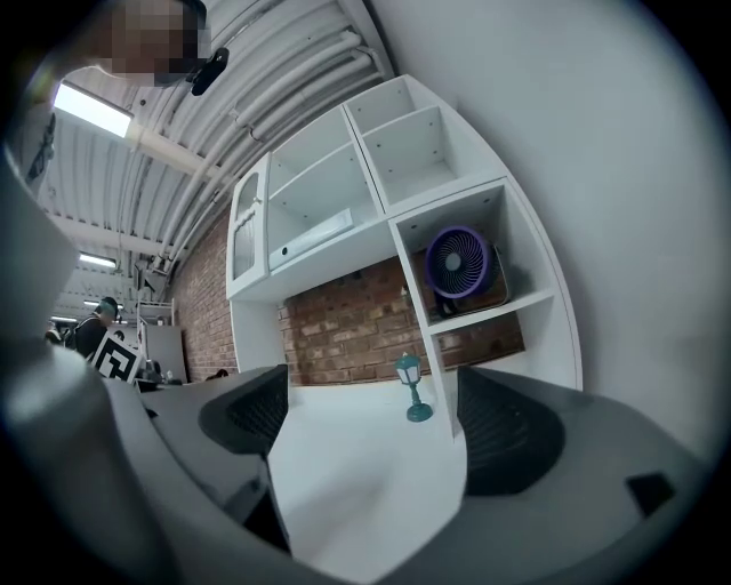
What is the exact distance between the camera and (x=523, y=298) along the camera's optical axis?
10.03 inches

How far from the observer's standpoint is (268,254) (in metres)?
0.558

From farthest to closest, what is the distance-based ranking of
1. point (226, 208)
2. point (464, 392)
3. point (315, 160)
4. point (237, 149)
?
1. point (226, 208)
2. point (237, 149)
3. point (315, 160)
4. point (464, 392)

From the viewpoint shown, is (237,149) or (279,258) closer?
(279,258)

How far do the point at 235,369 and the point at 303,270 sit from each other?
3.965ft

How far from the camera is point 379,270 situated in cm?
73.2

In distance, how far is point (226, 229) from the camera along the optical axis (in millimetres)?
1446

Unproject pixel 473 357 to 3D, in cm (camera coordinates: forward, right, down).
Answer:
(54.0, 38.8, 25.9)

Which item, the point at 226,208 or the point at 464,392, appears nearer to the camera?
the point at 464,392

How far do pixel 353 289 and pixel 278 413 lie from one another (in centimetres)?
70.2

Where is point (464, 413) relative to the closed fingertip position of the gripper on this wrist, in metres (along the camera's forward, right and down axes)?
(-0.038, 0.057, 0.011)

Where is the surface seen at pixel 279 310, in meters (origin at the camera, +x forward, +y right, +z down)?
(0.943, -0.505, 0.145)

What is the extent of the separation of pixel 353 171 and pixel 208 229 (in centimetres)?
231.7

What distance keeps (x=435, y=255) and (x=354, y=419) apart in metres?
0.592

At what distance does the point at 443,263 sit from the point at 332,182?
531 mm

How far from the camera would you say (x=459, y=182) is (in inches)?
12.82

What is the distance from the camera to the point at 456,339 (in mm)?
575

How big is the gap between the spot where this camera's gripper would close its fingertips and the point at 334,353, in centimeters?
72.6

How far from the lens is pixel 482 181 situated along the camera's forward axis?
30.5cm

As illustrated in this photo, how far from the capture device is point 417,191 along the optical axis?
62.6 centimetres

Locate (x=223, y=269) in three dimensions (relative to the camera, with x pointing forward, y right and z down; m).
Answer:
(1.345, -1.330, -0.151)

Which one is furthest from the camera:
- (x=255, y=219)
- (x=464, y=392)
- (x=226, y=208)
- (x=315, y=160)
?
(x=226, y=208)

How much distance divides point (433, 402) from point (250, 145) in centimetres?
204.5

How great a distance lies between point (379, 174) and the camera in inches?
17.02

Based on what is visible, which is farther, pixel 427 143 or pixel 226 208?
pixel 226 208

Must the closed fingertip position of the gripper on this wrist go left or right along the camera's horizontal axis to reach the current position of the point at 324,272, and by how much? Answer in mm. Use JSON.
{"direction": "left", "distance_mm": 146}

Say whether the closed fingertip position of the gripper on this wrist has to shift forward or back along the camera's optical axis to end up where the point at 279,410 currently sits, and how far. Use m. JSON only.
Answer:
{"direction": "back", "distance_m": 0.037}
